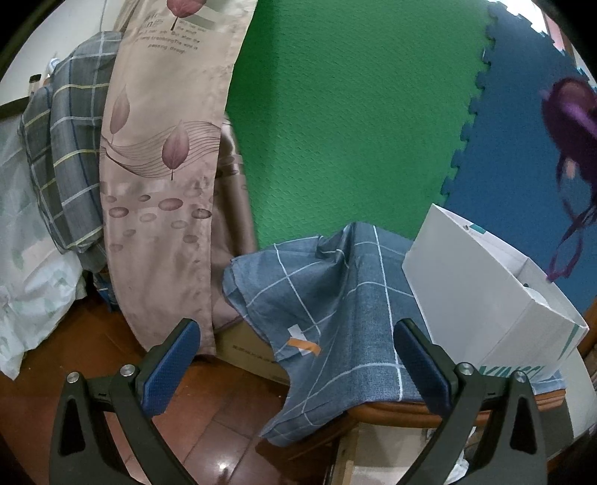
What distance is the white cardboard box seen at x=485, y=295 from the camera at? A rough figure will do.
14cm
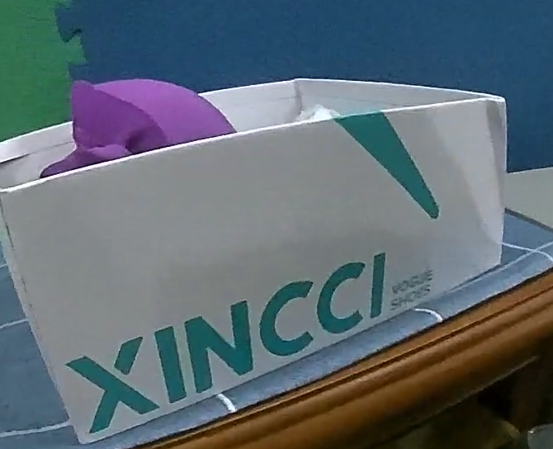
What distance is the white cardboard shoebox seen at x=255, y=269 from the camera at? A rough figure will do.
21cm
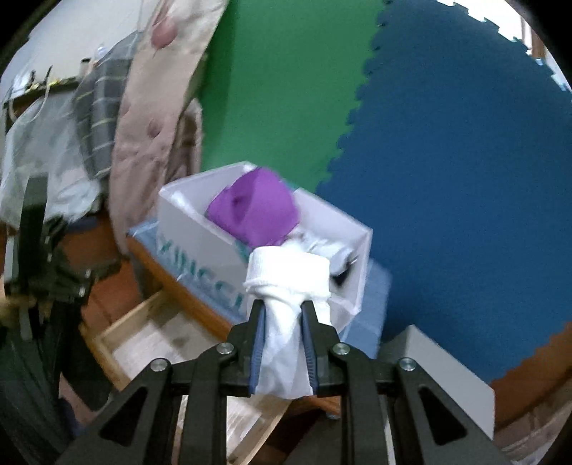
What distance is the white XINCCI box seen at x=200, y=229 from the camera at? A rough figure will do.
27cm
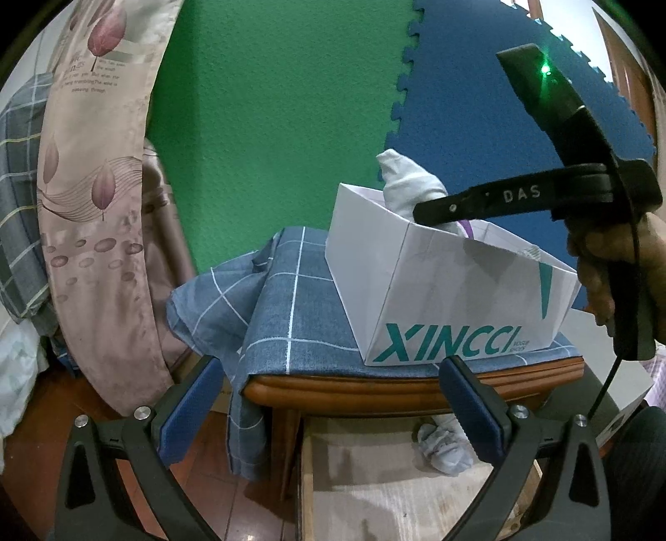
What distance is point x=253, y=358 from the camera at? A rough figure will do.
18cm
